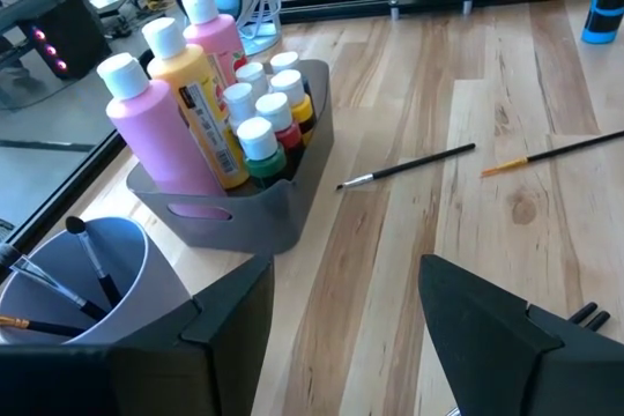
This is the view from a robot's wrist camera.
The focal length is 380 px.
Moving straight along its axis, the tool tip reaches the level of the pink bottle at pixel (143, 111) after 7 inches.
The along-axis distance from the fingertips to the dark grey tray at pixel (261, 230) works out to 7 inches.
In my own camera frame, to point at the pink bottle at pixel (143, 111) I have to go up.
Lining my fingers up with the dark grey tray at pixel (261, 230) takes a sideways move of 2 inches left.
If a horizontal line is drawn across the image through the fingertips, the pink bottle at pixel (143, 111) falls above it.
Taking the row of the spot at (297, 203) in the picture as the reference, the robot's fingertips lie below it.
